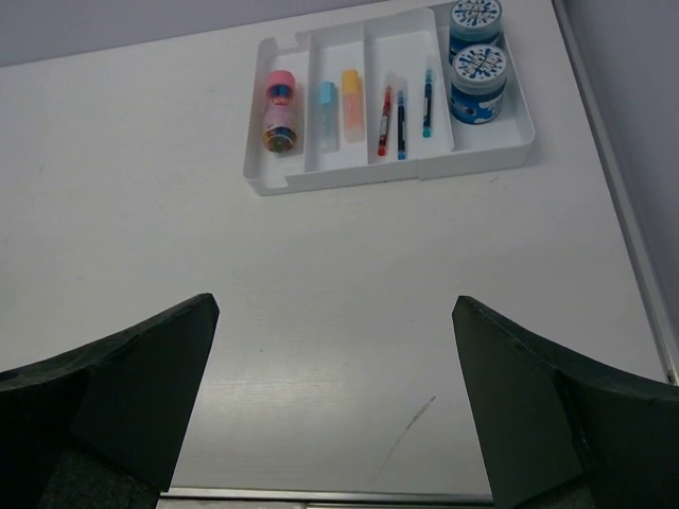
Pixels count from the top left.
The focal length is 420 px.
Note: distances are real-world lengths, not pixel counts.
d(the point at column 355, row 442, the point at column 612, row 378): 37 cm
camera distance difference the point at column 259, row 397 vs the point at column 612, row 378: 37 cm
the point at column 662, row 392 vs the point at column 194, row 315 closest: the point at column 662, row 392
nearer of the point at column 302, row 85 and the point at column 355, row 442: the point at column 355, row 442
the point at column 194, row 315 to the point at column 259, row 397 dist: 34 cm
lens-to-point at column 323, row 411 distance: 43 cm
